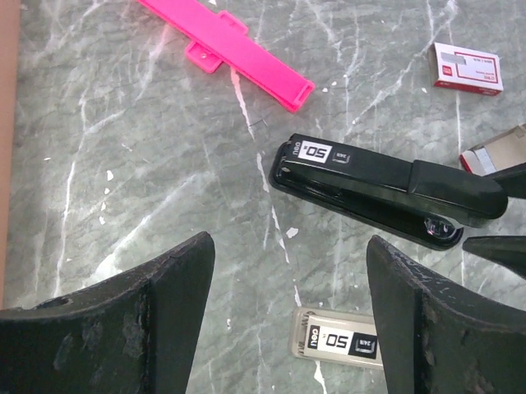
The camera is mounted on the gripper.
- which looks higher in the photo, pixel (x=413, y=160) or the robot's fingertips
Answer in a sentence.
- In the photo, pixel (x=413, y=160) appears higher than the robot's fingertips.
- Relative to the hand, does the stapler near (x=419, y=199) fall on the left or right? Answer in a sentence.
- Pretty sure it's right.
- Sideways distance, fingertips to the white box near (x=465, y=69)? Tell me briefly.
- About 15.0 centimetres right.
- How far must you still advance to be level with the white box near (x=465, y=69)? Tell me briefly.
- 21.2 centimetres forward.
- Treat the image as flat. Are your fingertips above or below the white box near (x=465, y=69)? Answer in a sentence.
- In the image, the fingertips are below the white box near (x=465, y=69).
